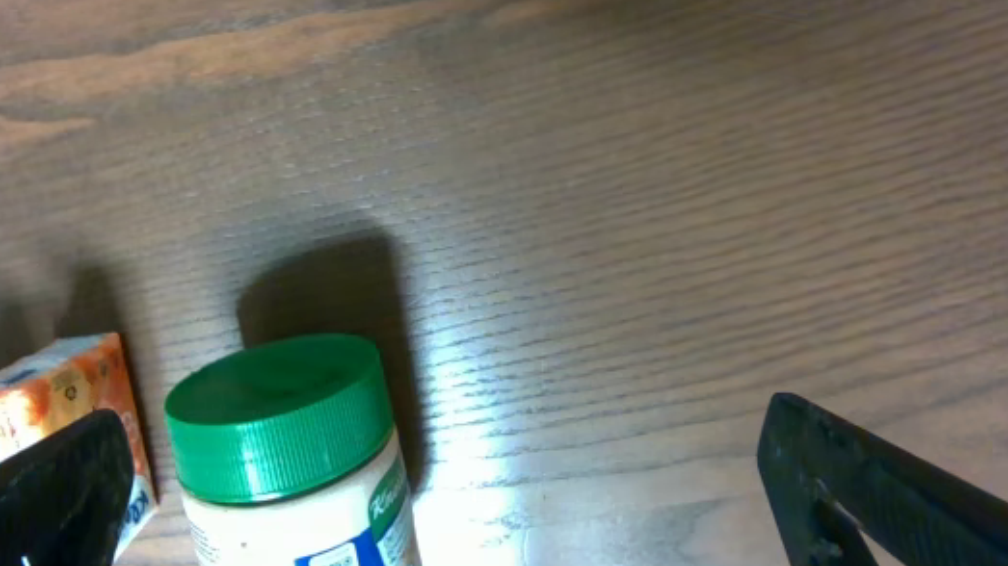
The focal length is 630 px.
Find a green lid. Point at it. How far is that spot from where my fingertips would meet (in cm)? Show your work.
Where the fingertips would meet: pixel (430, 459), depth ≈ 9.5 cm
Green lid: pixel (280, 422), depth ≈ 16.2 cm
Forward = object depth - fingertip depth = 16.2 - 9.5 = 6.7 cm
Right of the fingertips ≈ -3.9 cm
Down from the fingertips ≈ 1.5 cm
Straight-line distance = sqrt(forward^2 + right^2 + down^2) = sqrt(6.7^2 + (-3.9)^2 + 1.5^2) = 7.9 cm
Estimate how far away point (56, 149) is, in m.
0.218
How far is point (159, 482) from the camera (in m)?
0.239
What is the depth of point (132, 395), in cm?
23.2
